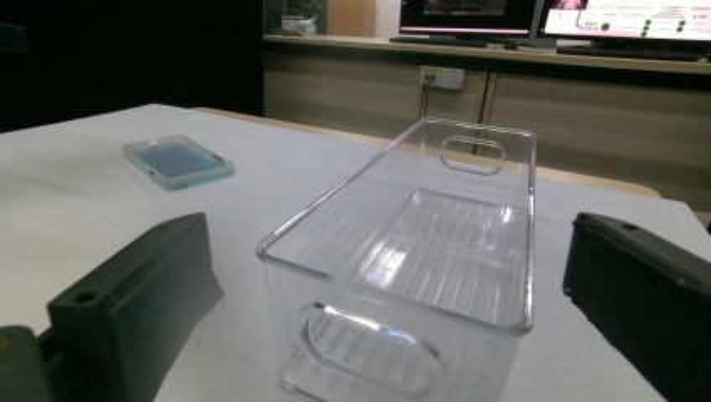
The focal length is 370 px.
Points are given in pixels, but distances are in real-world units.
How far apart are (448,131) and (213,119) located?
0.396 meters

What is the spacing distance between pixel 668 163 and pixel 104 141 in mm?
1662

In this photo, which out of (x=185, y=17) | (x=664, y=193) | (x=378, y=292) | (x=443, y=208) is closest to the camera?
(x=378, y=292)

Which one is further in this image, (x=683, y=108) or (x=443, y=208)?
(x=683, y=108)

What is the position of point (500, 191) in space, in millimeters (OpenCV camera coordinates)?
(137, -9, 340)

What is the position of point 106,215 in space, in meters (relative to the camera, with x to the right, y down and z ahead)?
(-0.211, 0.012, 0.308)

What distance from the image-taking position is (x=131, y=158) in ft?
1.344

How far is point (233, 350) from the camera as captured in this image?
191 millimetres

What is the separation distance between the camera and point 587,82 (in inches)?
50.54

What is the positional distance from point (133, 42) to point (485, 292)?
118.6 cm

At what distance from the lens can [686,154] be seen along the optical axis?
1255mm

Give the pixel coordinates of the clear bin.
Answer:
(420, 252)

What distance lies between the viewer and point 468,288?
24.0cm

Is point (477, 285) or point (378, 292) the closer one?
point (378, 292)

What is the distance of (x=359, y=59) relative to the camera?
58.03 inches

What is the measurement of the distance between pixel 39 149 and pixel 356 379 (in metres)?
0.504

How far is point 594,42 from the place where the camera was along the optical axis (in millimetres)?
1471

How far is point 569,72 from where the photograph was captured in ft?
3.255
